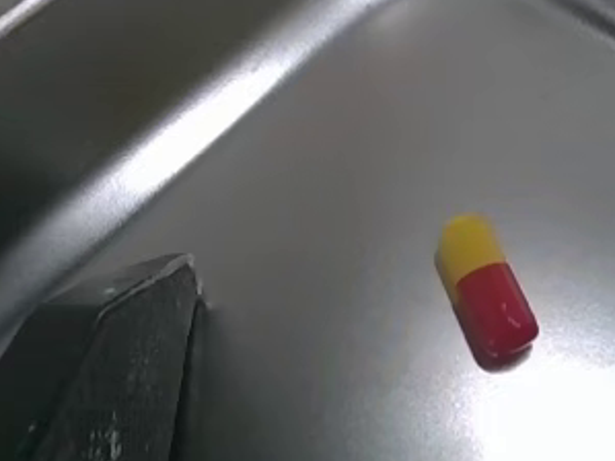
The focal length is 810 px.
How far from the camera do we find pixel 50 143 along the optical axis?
0.349ft

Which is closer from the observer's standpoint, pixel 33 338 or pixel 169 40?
pixel 33 338

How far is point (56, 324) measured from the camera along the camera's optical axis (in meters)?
0.076

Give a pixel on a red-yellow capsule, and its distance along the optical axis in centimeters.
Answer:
[486, 291], 9.8 centimeters

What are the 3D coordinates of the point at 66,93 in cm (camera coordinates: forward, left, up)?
(10.6, 3.0, 1.7)

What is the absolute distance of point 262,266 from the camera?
4.32 inches

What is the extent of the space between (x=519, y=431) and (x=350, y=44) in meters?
0.062

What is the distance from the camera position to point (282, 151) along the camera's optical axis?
0.382 feet

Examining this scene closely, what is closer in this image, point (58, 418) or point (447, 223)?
point (58, 418)

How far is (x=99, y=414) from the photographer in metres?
0.071

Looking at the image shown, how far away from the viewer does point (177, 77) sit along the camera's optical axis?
0.371 ft

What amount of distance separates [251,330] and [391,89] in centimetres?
4.1

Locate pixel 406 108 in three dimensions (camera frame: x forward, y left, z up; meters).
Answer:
(0.117, -0.015, 0.018)

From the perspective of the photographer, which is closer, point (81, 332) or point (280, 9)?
point (81, 332)

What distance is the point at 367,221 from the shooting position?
0.362ft

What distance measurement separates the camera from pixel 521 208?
0.108 metres

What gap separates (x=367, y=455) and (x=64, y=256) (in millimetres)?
47

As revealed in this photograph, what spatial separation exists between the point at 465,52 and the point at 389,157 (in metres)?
0.021
